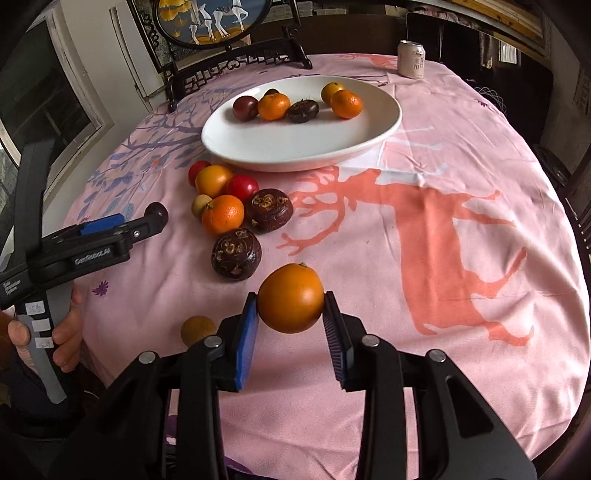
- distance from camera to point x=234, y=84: 17.7 inches
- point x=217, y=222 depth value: 6.8 inches
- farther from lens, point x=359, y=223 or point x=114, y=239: Point x=359, y=223
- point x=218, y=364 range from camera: 2.6 inches
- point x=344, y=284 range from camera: 6.1 inches
